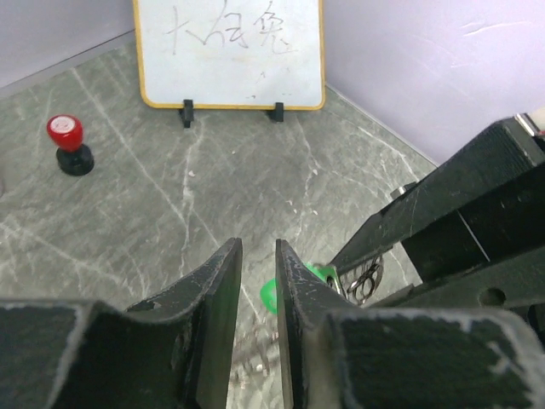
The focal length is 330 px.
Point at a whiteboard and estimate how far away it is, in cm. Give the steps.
Position in the image: (239, 54)
Endpoints: (138, 54), (323, 54)
Apparent span = 323 - 138 = 185 px
Actual span ≈ 29.6 cm
Distance from the camera = focal length * actual span / apparent span = 330 * 29.6 / 185 = 52.8 cm
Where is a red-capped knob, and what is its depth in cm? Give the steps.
Position in the image: (65, 129)
Endpoints: (55, 143), (78, 120)
Apparent span = sqrt((78 - 55)^2 + (143 - 120)^2) = 33 px
Actual span ≈ 3.5 cm
Distance from the camera = focal length * actual span / apparent span = 330 * 3.5 / 33 = 35.0 cm
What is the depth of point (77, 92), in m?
0.482
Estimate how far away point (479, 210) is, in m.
0.155
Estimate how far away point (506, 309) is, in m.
0.132
